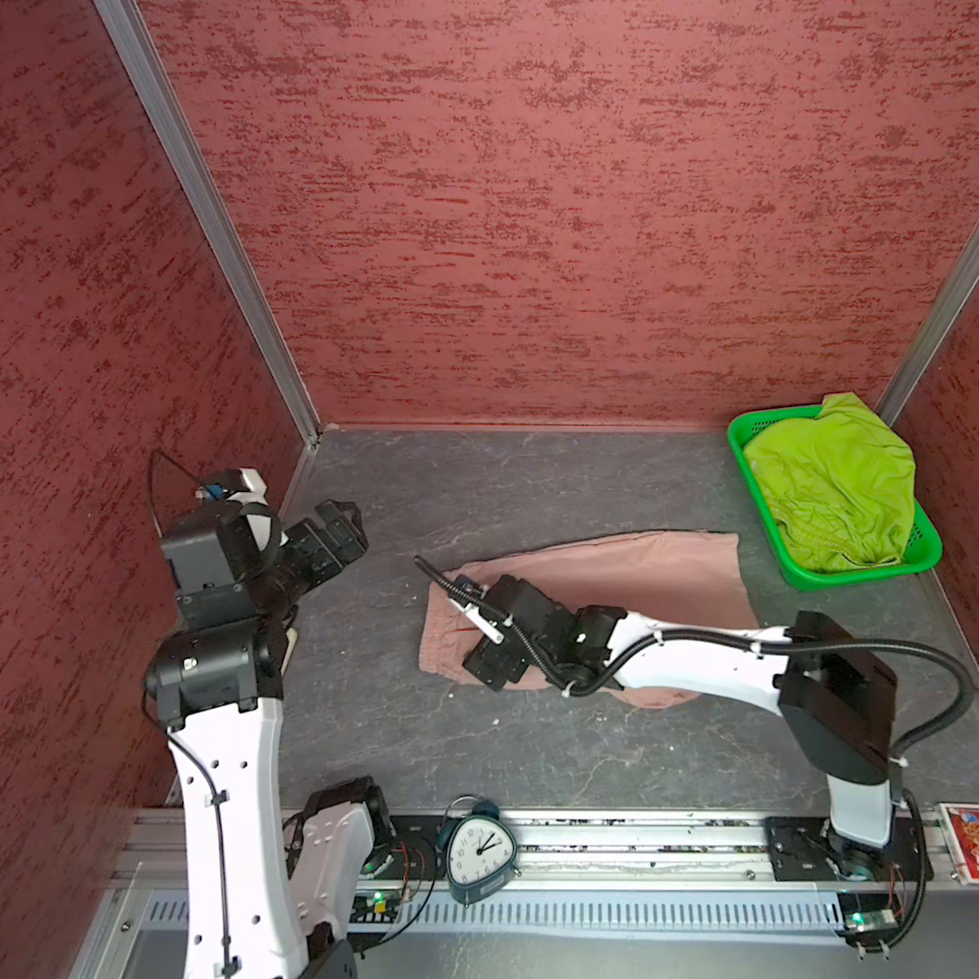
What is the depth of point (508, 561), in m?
0.947
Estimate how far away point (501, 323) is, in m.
1.071
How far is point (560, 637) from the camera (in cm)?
64.8
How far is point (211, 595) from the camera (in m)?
0.468
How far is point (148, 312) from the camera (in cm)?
78.9
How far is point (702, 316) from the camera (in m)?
1.056
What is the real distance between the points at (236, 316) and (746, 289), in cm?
86.8
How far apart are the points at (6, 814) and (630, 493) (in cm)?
92.8
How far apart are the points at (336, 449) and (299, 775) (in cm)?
62.0
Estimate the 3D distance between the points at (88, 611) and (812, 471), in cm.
111.6
